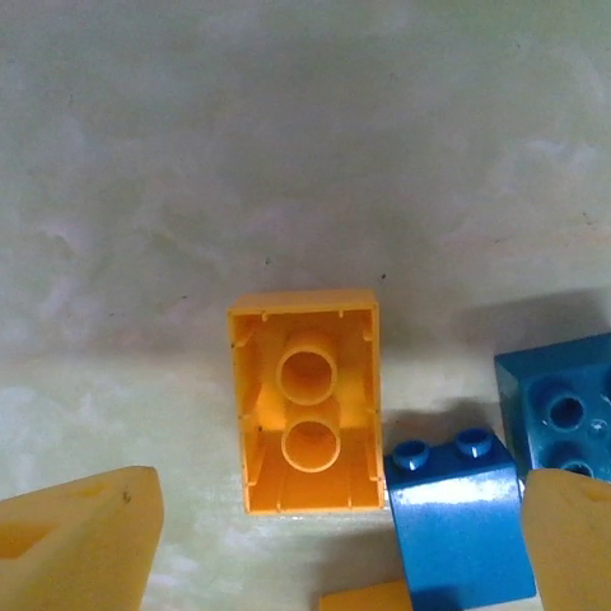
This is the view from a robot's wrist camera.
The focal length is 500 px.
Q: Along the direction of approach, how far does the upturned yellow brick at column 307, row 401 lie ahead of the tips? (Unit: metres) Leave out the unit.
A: 0.016
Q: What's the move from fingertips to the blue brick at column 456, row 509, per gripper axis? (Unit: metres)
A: right: 0.028; down: 0.029; forward: 0.013
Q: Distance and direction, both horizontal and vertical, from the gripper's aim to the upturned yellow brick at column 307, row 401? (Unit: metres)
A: left: 0.007; up: 0.001
